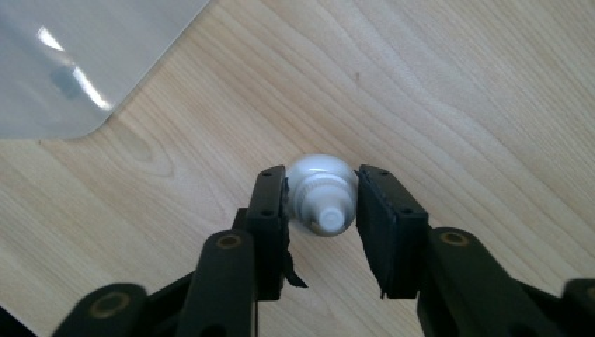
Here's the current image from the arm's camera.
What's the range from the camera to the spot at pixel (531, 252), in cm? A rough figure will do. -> 16
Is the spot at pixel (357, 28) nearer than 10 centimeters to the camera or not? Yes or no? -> no
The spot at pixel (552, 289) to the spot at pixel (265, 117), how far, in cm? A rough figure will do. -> 18
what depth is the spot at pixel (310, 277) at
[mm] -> 164
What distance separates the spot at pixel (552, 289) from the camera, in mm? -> 165
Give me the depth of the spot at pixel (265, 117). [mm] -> 157
